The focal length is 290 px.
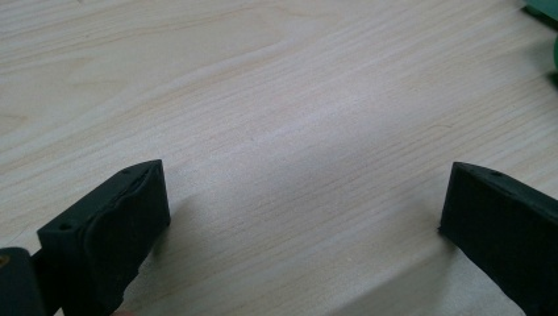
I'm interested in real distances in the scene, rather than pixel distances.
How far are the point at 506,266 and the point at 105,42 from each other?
0.173m

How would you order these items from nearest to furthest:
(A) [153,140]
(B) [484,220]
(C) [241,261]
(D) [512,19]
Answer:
(B) [484,220]
(C) [241,261]
(A) [153,140]
(D) [512,19]

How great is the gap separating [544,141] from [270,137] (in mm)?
106

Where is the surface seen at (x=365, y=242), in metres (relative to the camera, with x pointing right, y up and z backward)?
(0.028, -0.028, -0.094)

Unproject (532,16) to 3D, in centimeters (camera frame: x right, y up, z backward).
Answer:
(12.6, 7.0, -14.1)

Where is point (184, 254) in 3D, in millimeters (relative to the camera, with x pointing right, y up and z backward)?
(-31, -31, -93)

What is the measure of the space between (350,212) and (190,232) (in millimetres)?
55

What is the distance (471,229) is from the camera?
0.074 metres

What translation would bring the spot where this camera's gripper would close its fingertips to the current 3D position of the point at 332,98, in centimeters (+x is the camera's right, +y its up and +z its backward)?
(1.3, 3.3, -0.6)

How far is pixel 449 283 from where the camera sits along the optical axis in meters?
0.088

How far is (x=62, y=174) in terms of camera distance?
0.346 ft

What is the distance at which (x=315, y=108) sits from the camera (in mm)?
117

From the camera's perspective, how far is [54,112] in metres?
0.118

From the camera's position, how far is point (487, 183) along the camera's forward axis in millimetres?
69

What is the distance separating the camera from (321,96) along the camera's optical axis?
12.0 centimetres

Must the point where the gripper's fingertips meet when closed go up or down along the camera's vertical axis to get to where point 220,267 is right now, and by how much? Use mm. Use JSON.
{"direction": "down", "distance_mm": 27}

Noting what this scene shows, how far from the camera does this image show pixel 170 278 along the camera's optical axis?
89 mm

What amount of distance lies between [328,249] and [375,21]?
0.113 meters

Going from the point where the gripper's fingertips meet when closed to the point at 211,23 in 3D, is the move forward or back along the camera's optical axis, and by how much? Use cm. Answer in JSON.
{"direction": "forward", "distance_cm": 2.7}

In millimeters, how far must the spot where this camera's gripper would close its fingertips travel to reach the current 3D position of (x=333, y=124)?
24

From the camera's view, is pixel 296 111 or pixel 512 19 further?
pixel 512 19

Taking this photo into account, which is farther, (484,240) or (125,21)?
(125,21)

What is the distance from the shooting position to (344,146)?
4.31 inches

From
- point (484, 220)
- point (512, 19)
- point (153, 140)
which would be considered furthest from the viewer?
point (512, 19)

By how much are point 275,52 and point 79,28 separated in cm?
9.9

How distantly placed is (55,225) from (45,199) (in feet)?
0.201

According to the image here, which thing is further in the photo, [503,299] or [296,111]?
[296,111]
